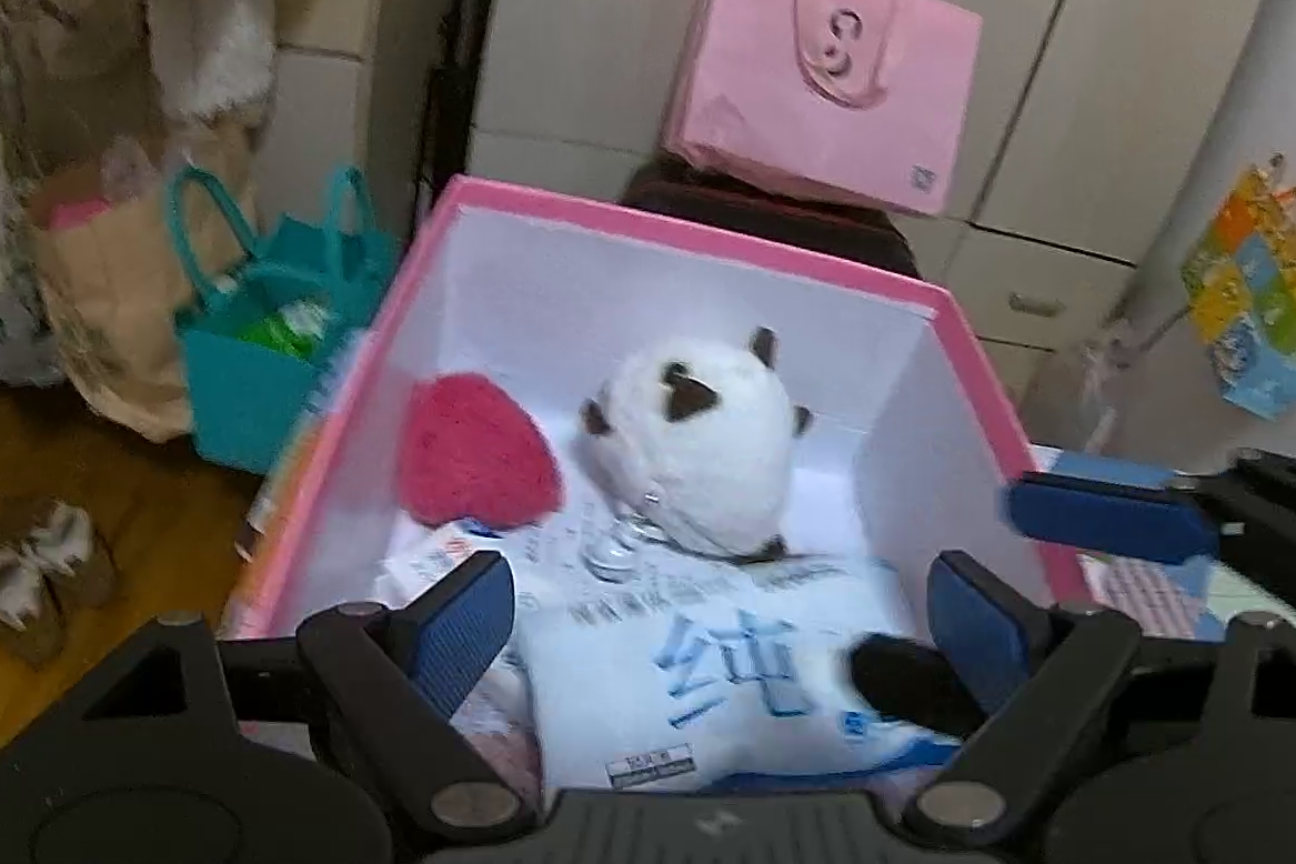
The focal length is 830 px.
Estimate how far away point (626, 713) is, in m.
0.21
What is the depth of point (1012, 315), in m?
1.25
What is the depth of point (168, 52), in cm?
81.7
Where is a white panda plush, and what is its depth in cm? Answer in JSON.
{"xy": [693, 430], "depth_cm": 29.6}
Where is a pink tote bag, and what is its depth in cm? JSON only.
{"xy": [823, 79], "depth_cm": 86.2}
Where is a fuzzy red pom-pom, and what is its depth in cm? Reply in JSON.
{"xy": [478, 460], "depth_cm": 28.2}
